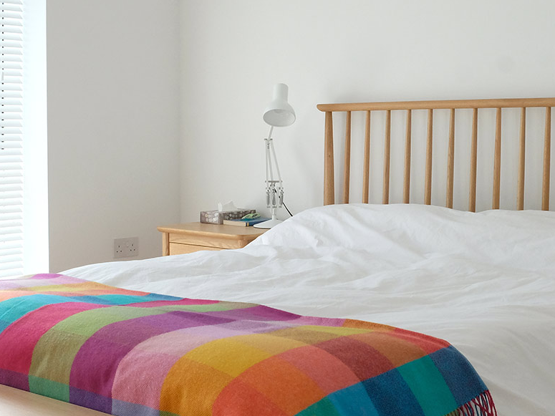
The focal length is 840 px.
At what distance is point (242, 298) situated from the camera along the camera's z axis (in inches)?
83.7

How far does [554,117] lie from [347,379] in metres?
1.94

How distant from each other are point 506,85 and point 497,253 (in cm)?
81

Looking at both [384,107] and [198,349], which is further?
[384,107]

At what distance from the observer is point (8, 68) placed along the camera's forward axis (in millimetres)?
3894

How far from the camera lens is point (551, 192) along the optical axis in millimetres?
3040

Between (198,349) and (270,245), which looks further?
(270,245)

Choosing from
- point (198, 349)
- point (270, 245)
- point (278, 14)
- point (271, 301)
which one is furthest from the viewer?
point (278, 14)

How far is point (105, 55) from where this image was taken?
400cm

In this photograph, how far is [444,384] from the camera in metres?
1.52

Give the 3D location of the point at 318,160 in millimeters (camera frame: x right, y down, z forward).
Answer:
(184, -215, 3756)

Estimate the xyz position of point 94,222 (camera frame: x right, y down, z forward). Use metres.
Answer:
(-0.86, 0.07, 3.99)

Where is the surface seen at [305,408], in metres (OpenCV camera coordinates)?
(0.04, 0.31, 1.30)

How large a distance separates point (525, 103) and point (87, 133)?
202 cm

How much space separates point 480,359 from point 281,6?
2.56 meters

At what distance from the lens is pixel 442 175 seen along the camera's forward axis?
3325 mm

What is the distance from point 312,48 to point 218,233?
0.96 metres

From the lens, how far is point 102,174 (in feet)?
13.2

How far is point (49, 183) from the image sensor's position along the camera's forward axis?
12.5 feet

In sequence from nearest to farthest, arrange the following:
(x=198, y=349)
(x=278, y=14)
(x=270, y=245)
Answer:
(x=198, y=349), (x=270, y=245), (x=278, y=14)

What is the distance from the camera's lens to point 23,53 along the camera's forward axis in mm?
3916

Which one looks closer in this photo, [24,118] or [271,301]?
[271,301]

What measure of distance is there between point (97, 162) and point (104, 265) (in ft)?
4.76
